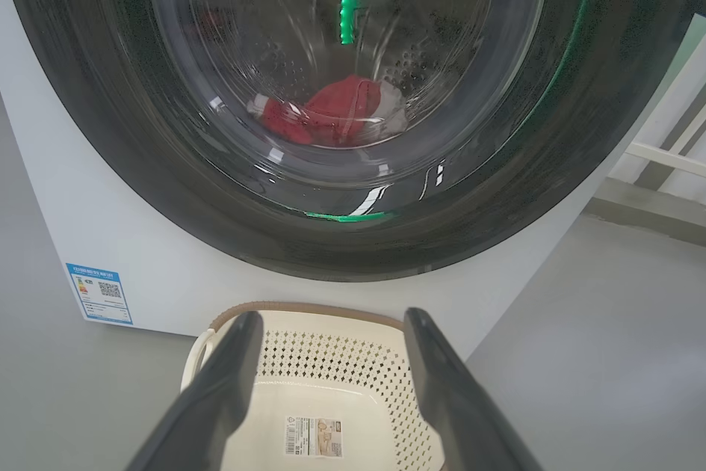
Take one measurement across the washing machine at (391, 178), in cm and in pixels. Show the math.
True span ≈ 57.3 cm
Opposite edges: (30, 178), (603, 178)
Span in the image = 603 - 30 = 573 px
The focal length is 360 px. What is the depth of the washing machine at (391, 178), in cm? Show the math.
Distance from the camera = focal length * true span / span in the image = 360 * 57.3 / 573 = 36.0 cm
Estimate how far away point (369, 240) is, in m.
0.349
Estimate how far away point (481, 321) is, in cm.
47.8
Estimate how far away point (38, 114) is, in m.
0.316
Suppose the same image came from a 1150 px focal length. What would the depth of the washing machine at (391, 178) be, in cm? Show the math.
Distance from the camera = focal length * true span / span in the image = 1150 * 57.3 / 573 = 115.0 cm
